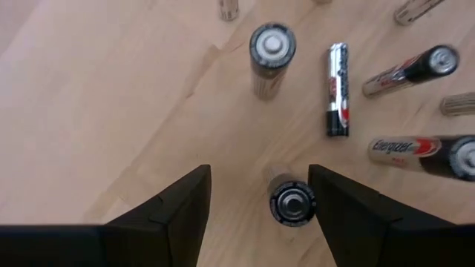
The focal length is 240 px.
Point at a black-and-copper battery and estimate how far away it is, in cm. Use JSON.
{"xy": [434, 64], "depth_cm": 7.4}
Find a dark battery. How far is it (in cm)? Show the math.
Position in the image: (338, 104)
Endpoints: (337, 43), (337, 136)
Apparent size = 136 − 43 = 93 px
Real size ≈ 4.2 cm
Depth = focal length × real size / apparent size = 240 × 4.2 / 93 = 10.8 cm
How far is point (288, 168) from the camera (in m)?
0.116
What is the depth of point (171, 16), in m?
0.118
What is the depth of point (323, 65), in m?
0.116
